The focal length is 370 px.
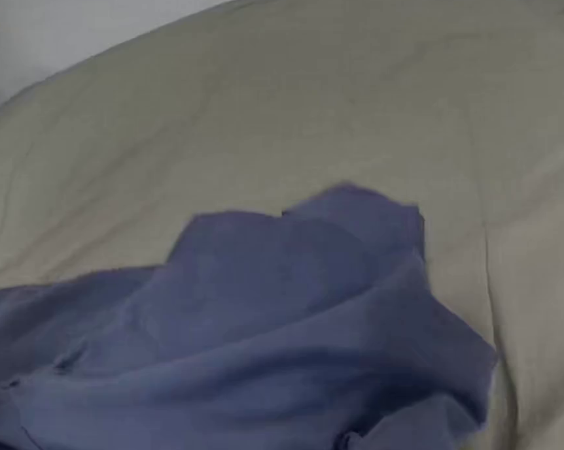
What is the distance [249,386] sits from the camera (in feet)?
0.531

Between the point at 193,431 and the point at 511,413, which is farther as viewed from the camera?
the point at 193,431

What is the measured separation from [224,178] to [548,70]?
1.124 feet

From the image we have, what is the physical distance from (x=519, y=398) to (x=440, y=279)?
0.251ft

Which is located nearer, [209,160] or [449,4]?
[209,160]

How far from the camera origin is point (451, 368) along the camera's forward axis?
0.461ft

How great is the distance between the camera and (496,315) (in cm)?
16.2

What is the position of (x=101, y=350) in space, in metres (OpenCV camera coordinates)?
(-0.115, 0.069, 0.207)

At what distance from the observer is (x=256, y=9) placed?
2.564ft

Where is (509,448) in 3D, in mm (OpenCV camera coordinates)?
(97, 95, 118)

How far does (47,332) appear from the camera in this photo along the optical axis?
0.241 meters

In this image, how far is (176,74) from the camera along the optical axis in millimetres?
534

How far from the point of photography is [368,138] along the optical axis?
0.935 feet

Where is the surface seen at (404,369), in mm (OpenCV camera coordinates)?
(52, 62, 144)

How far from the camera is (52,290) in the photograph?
26.9 cm

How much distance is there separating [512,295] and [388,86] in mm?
244

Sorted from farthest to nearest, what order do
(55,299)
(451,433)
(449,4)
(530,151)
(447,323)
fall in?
(449,4) > (55,299) > (530,151) > (447,323) > (451,433)

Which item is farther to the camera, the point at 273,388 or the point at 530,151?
the point at 530,151

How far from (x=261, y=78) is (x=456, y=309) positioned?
0.349 m

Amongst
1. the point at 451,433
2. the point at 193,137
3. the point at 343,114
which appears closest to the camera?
the point at 451,433

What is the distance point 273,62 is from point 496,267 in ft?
1.247

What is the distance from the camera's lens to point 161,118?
1.386ft

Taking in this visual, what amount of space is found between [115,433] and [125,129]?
1.196 ft
